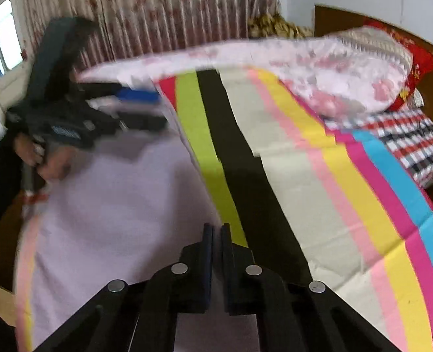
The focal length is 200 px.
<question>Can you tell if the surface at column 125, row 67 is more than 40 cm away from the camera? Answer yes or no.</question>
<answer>yes</answer>
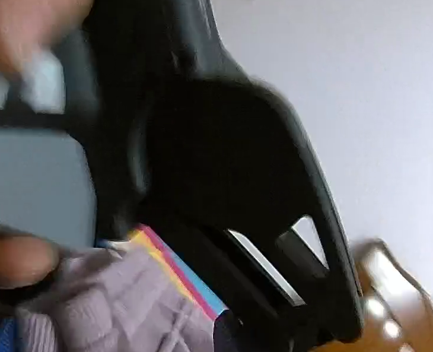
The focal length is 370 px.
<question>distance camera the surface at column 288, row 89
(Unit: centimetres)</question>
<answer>175.5</answer>
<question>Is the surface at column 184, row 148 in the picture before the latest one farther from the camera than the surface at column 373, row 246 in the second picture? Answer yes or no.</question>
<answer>no</answer>
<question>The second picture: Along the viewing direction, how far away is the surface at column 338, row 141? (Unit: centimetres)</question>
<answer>170.7</answer>
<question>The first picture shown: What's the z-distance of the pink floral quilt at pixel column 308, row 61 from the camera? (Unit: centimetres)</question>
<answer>93.7</answer>
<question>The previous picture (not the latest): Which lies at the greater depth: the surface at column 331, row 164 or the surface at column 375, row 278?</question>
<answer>surface at column 331, row 164</answer>
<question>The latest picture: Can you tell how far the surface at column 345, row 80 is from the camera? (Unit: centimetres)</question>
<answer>173.0</answer>
